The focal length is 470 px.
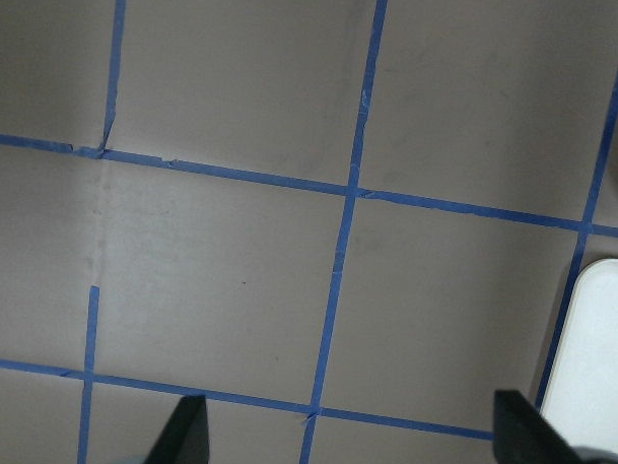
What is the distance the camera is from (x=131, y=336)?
1.640 ft

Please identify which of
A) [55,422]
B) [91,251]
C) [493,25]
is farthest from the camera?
[55,422]

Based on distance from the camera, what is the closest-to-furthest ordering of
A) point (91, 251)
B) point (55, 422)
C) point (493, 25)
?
point (493, 25) < point (91, 251) < point (55, 422)

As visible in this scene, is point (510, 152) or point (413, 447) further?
point (413, 447)

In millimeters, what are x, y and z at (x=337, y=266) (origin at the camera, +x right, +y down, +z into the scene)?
(29, 35, 482)

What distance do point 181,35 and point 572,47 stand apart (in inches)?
14.53

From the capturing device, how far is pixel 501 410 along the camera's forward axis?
0.138 meters

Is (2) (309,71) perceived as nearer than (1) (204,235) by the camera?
Yes

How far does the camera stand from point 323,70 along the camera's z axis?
449 mm

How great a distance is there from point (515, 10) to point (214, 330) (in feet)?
1.407

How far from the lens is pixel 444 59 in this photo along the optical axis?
44.5cm

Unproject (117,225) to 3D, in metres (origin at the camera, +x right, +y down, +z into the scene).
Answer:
(-0.194, -0.006, 0.479)

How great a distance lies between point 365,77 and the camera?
1.475ft

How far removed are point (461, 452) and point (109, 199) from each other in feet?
1.511

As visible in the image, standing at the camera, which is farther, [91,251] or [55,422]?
[55,422]

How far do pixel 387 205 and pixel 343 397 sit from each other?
0.212 m

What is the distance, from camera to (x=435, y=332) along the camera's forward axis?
1.615ft

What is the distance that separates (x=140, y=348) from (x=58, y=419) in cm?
12.9

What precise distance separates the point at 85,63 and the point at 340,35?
0.244m

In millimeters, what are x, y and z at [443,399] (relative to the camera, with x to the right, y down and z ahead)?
(145, 180, 505)

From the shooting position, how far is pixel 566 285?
48.1 centimetres

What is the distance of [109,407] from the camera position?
515 mm

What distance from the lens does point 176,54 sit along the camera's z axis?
44.9 centimetres
